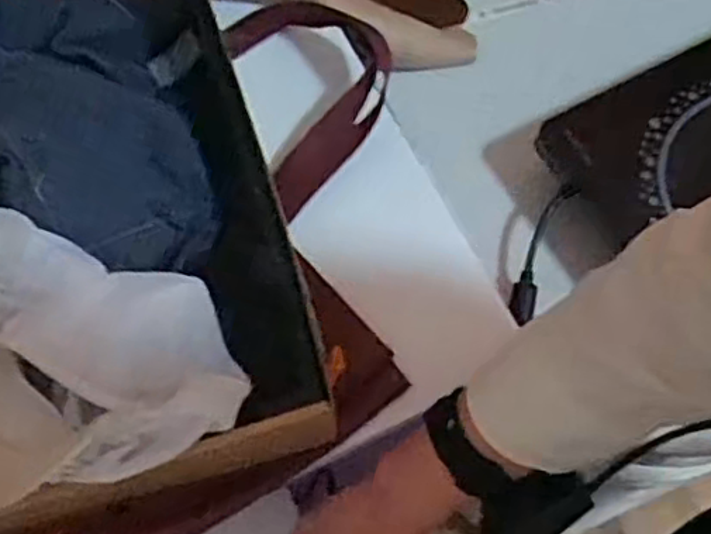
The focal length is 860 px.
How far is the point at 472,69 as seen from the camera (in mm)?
778

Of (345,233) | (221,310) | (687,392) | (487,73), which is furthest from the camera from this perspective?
(487,73)

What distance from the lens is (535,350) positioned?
48.4cm

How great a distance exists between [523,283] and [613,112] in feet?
0.513

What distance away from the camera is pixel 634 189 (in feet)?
2.202

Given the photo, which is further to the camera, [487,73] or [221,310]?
[487,73]

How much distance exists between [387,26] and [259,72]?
13.1 cm

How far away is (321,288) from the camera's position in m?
0.599

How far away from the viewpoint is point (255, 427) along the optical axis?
0.487 meters

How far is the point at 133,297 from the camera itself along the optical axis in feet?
1.734

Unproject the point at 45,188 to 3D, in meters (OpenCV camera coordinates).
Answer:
(-0.202, -0.051, 0.557)

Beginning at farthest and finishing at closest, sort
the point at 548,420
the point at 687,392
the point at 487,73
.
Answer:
the point at 487,73 → the point at 548,420 → the point at 687,392

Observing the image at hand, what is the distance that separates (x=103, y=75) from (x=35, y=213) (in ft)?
0.397

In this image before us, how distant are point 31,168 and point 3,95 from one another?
0.053 metres

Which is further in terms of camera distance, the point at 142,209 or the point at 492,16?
the point at 492,16

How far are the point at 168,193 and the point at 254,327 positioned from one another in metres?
0.121

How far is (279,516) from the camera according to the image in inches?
25.55

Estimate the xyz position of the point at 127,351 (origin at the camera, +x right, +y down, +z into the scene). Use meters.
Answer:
(-0.139, 0.052, 0.519)

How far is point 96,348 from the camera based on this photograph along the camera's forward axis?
1.682 feet

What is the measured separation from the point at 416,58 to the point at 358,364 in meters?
0.308

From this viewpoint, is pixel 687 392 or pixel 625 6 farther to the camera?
pixel 625 6

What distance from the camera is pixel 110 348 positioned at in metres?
0.516

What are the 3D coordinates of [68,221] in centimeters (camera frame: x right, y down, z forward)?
(-18.8, -2.9, 55.9)
